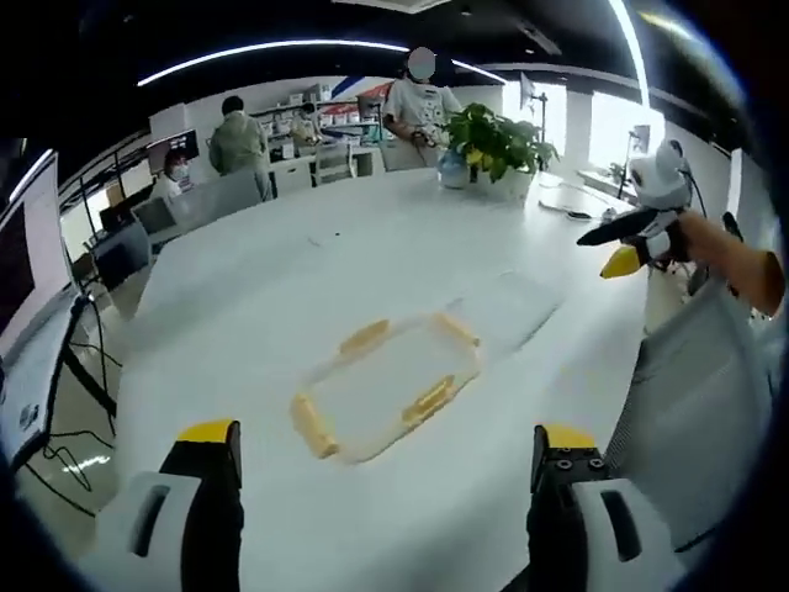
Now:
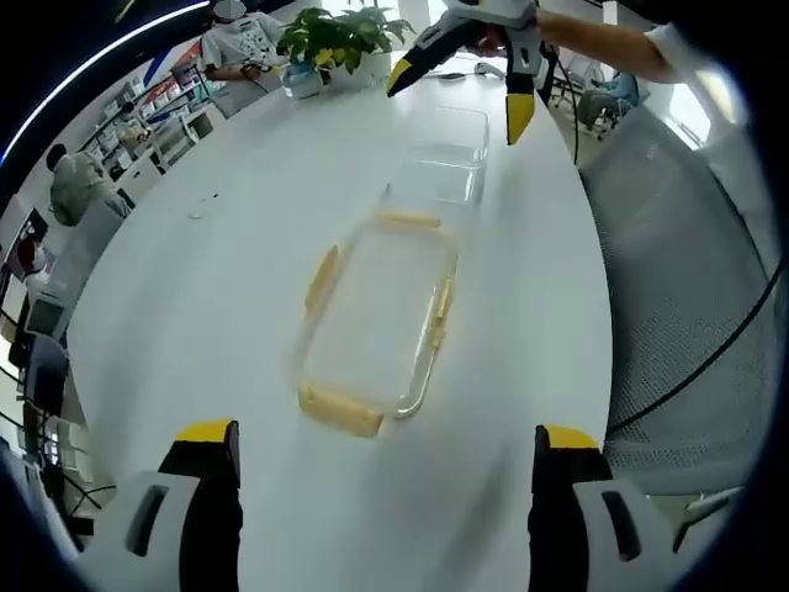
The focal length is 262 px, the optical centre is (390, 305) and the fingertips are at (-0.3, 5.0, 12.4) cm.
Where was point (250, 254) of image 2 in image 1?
[332, 293]
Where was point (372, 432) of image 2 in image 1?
[323, 454]
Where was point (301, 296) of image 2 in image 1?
[340, 340]
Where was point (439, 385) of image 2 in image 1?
[396, 452]
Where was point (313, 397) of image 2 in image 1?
[303, 407]
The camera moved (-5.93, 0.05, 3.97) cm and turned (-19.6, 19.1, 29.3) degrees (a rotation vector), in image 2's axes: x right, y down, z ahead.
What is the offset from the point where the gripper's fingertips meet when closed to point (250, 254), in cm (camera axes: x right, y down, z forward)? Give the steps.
Match in image 1: (332, 293)
Lens distortion: too large to triangulate
Depth: about 27.5 cm
Right of the camera: about -16.6 cm
Down from the camera: about -6.0 cm
From the fingertips = (right, down, depth) - fingertips = (-16.6, -6.0, 27.5) - (-0.3, 5.0, 12.4) = (-16.3, -11.0, 15.1) cm
Would closing now pinch that exact spot? no
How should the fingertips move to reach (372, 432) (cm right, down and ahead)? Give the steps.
Match in image 1: (323, 454)
Lens distortion: large, but it has little effect on this depth
Without the rotation = (323, 454) rotated by (19.6, -19.1, -29.3) degrees = (300, 396)
Disparity in x = 300 - 372 = -72 px
Pixels from centre = 300 - 390 = -90 px
Depth = (focal length * move right - pixels from centre * move ahead) / disparity = (262 * (-5.93) - (-90) * 3.97) / (-72) = (-1553.66 - (-357.3)) / (-72) = -1196.36 / (-72) = 16.6 cm
Right of the camera: about -1.2 cm
Down from the camera: about 8.9 cm
From the fingertips = (right, down, depth) - fingertips = (-1.2, 8.9, 16.6) - (-0.3, 5.0, 12.4) = (-0.9, 3.9, 4.2) cm
Would closing now pinch that exact spot? no
